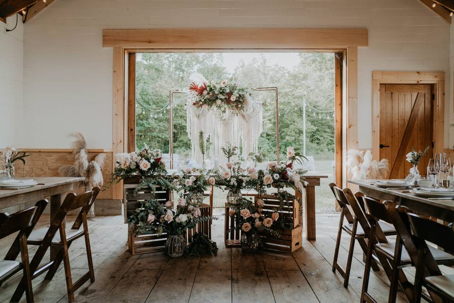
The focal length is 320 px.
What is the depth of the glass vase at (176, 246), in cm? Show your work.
Edges: (176, 235), (176, 257)
True size ≈ 20.2 cm
Apparent size = 257 - 235 = 22 px
Distance from the camera = focal length * true size / apparent size = 320 * 20.2 / 22 = 293.8 cm
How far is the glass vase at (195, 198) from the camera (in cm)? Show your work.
Edges: (187, 197), (203, 197)
True size ≈ 15.3 cm
Apparent size = 203 - 187 = 16 px
Distance from the camera = focal length * true size / apparent size = 320 * 15.3 / 16 = 306.0 cm
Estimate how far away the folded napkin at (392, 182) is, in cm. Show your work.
Edges: (376, 181), (407, 182)
True size ≈ 25.4 cm
Apparent size = sqrt((407 - 376)^2 + (182 - 181)^2) = 31 px
Distance from the camera = focal length * true size / apparent size = 320 * 25.4 / 31 = 262.2 cm
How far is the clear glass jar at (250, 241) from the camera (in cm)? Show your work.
Edges: (240, 243), (261, 243)
True size ≈ 19.3 cm
Apparent size = 261 - 240 = 21 px
Distance from the camera = focal length * true size / apparent size = 320 * 19.3 / 21 = 294.1 cm
